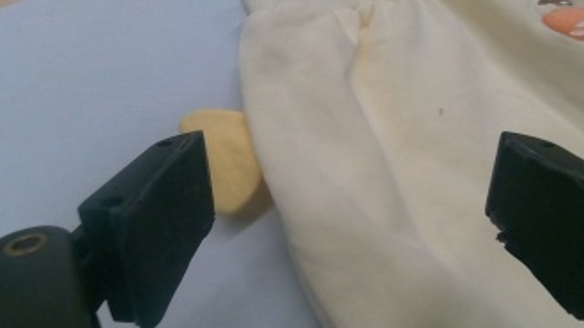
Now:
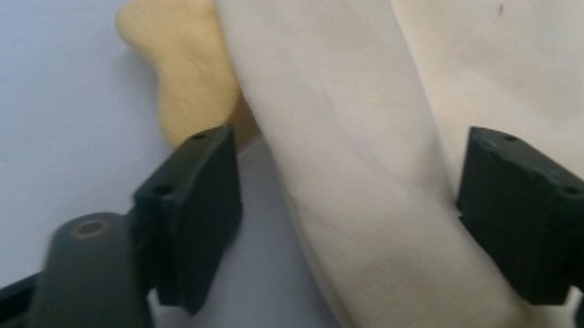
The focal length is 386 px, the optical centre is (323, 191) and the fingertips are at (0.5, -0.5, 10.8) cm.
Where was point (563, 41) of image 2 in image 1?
[495, 129]
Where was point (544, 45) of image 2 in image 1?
[479, 132]
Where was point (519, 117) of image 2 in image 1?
[462, 185]
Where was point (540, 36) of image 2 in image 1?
[477, 126]
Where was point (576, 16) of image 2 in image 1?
[505, 110]
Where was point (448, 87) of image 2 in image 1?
[406, 165]
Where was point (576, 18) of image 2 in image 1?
[505, 111]
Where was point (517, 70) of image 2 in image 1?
[460, 151]
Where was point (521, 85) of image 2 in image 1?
[460, 163]
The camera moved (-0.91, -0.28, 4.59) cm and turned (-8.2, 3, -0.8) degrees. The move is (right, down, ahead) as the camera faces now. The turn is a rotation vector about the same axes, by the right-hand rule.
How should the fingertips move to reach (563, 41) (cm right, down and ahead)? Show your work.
Match in image 1: (495, 129)
Lens distortion: small
Corrected for the turn = (495, 129) rotated by (8.2, -3, 0.8) degrees = (478, 75)
Disparity in x = 478 − 563 = -85 px
Pixels from centre = 478 − 323 = 155 px
Depth = (focal length × move right − pixels from centre × move ahead) ÷ disparity = (386 × (-0.91) − 155 × 4.59) ÷ (-85) = (-351.26 − 711.45) ÷ (-85) = -1062.71 ÷ (-85) = 12.5 cm
Right of the camera = (x − centre x) × depth ÷ focal length = (563 − 323) × 12.5 ÷ 386 = 7.8 cm
Down from the camera = (y − centre y) × depth ÷ focal length = (41 − 191) × 12.5 ÷ 386 = -4.9 cm
From the fingertips = (right, down, depth) − fingertips = (7.8, -4.9, 12.5) − (0.5, -0.5, 10.8) = (7.3, -4.4, 1.7) cm
If I closed now, would that point be between the fingertips? no
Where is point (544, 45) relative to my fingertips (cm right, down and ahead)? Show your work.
Match in image 1: (479, 132)
Lens distortion: small
Corrected for the turn = (479, 132) rotated by (8.2, -3, 0.8) degrees = (462, 78)
Disparity in x = 462 − 544 = -82 px
Pixels from centre = 462 − 323 = 139 px
Depth = (focal length × move right − pixels from centre × move ahead) ÷ disparity = (386 × (-0.91) − 139 × 4.59) ÷ (-82) = (-351.26 − 638.01) ÷ (-82) = -989.27 ÷ (-82) = 12.1 cm
Right of the camera = (x − centre x) × depth ÷ focal length = (544 − 323) × 12.1 ÷ 386 = 6.9 cm
Down from the camera = (y − centre y) × depth ÷ focal length = (45 − 191) × 12.1 ÷ 386 = -4.6 cm
From the fingertips = (right, down, depth) − fingertips = (6.9, -4.6, 12.1) − (0.5, -0.5, 10.8) = (6.4, -4.1, 1.3) cm
If I closed now, would that point be between the fingertips? no
